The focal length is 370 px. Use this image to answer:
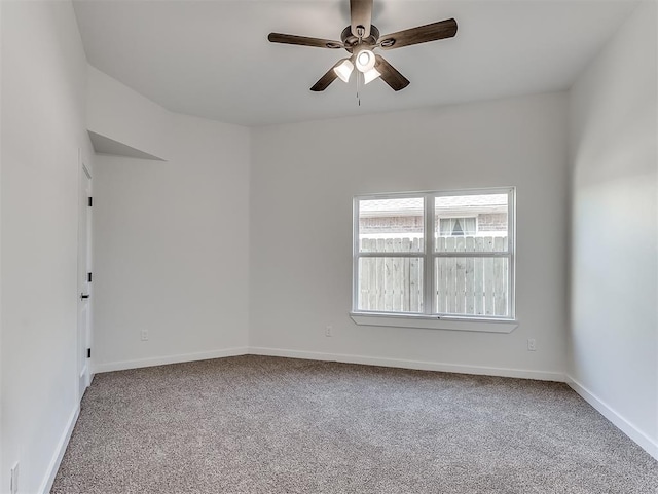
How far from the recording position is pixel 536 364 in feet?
11.8

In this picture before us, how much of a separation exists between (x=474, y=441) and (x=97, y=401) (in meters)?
2.90

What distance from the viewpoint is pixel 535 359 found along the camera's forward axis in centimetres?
362

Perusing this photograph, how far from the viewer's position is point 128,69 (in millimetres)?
3152

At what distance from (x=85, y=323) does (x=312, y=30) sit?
3148 millimetres

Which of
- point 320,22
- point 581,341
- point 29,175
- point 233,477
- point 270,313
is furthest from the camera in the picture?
point 270,313

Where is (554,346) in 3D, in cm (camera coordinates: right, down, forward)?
(219, 97, 357)

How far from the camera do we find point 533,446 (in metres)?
2.34

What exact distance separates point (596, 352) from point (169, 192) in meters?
4.37

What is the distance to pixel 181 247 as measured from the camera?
419 centimetres

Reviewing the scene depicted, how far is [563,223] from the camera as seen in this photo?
3551 mm

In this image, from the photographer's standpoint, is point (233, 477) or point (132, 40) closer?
point (233, 477)

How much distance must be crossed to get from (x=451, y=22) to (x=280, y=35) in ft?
3.26

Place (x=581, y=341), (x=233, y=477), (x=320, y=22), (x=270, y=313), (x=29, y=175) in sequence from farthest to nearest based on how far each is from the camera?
(x=270, y=313) → (x=581, y=341) → (x=320, y=22) → (x=233, y=477) → (x=29, y=175)

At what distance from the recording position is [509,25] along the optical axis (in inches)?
100

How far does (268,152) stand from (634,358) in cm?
392

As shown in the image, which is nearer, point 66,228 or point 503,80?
point 66,228

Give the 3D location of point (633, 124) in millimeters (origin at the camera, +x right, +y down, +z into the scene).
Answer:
(2077, -833, 2506)

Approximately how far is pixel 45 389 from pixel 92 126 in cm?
224

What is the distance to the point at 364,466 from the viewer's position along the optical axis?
209 cm

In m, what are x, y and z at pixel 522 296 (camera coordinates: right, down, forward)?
(1.92, 0.49, 3.65)

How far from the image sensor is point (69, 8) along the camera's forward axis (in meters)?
2.30

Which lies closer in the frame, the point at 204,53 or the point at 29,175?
the point at 29,175
